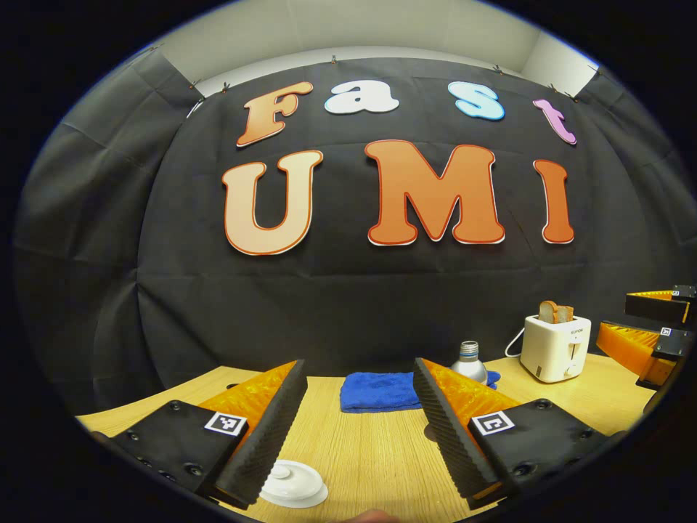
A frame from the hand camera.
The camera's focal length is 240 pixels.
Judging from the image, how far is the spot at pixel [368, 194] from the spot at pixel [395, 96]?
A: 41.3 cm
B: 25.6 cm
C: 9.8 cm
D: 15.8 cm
A: 41.3 cm
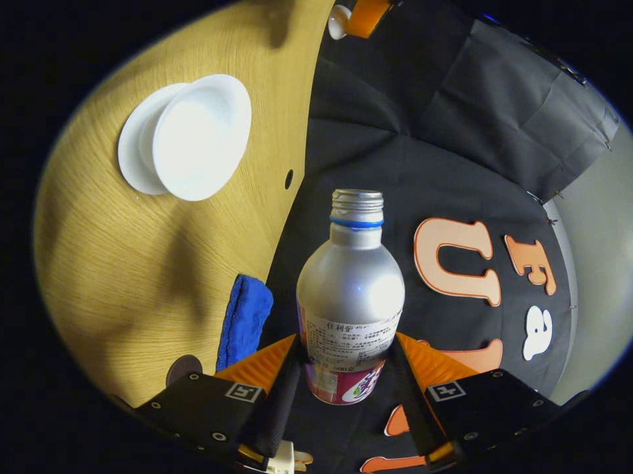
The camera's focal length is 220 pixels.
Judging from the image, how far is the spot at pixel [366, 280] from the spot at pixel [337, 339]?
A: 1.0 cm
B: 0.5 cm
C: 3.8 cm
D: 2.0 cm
C: 3.8 cm
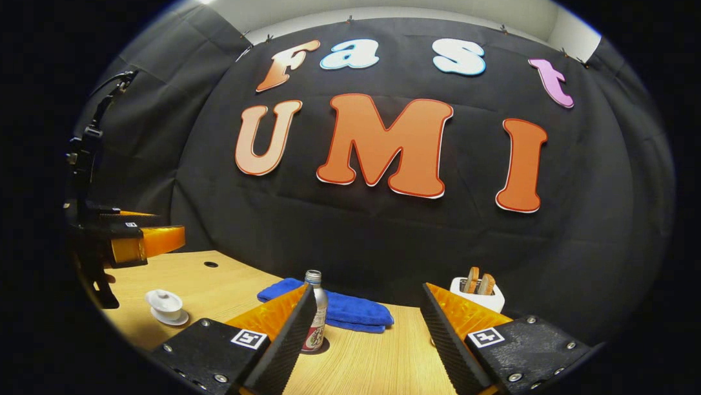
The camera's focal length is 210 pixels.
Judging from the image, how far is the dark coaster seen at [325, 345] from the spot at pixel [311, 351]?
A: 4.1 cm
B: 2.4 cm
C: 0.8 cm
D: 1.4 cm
A: 4.1 cm
